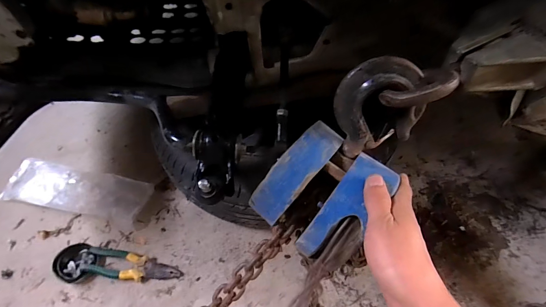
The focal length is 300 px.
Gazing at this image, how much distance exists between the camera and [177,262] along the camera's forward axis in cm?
63.3

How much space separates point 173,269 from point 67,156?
495 mm

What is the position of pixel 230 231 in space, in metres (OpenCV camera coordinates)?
(-0.096, 0.176, 0.673)

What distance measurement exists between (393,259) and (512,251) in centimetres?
55.5

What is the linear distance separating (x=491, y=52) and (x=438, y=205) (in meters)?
0.498

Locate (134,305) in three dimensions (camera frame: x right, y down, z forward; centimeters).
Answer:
(-27.3, 29.9, 58.8)

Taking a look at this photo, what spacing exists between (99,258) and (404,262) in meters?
0.631

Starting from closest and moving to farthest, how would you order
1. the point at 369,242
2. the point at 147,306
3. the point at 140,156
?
1. the point at 369,242
2. the point at 147,306
3. the point at 140,156

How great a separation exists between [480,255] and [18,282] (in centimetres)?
96.9

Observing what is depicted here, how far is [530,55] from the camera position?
276 millimetres

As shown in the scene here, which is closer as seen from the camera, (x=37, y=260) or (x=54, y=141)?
(x=37, y=260)

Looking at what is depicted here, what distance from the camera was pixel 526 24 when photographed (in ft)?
1.056

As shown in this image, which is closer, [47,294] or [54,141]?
[47,294]

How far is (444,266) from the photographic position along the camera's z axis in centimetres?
61.7

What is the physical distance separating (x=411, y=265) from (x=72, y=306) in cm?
65.2

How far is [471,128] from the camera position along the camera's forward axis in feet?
2.817

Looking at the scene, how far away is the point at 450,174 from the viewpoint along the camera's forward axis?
0.757 meters

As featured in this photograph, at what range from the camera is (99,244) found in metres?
0.665

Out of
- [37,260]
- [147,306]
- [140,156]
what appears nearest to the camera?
[147,306]

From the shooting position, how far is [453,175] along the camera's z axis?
755mm

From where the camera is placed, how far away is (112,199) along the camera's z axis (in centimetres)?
73.7

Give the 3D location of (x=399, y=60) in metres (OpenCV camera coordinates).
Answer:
(0.120, -0.088, 0.283)

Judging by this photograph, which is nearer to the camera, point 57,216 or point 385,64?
point 385,64
